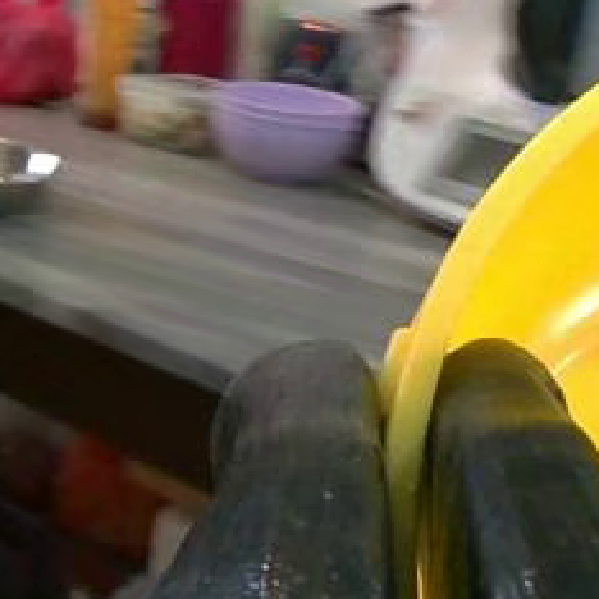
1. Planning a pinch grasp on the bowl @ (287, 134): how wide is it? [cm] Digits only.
13.3
